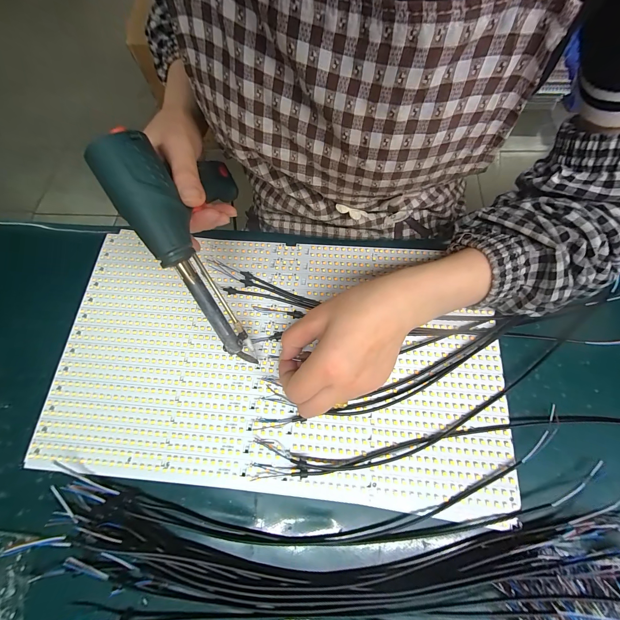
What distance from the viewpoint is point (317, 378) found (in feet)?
0.653

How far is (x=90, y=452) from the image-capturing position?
242mm

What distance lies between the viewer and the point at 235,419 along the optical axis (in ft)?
0.811

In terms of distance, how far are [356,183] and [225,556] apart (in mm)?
312

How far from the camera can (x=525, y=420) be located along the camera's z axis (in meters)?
0.241

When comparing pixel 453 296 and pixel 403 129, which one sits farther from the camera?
pixel 453 296

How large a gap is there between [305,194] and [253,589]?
1.079 ft

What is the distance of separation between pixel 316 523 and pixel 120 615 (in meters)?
0.159

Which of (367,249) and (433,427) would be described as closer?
(433,427)

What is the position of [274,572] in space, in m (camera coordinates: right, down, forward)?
(-0.027, 0.204, 0.212)

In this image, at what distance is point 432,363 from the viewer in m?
0.255

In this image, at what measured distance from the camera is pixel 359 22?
0.485ft

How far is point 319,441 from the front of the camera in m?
0.240

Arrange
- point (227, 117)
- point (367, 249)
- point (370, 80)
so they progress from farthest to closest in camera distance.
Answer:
1. point (367, 249)
2. point (227, 117)
3. point (370, 80)

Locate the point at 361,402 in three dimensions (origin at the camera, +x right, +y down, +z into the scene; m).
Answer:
(0.047, 0.085, 0.249)

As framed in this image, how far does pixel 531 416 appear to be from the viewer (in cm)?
24.3

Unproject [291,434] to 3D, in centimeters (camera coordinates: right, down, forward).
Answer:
(-1.7, 11.0, 24.3)

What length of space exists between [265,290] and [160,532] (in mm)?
224

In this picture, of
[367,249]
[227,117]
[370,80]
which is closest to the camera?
[370,80]

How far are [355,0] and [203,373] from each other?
0.281m

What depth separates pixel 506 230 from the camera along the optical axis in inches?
8.88

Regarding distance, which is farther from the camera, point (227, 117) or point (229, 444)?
point (229, 444)

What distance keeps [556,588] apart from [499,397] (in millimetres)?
126
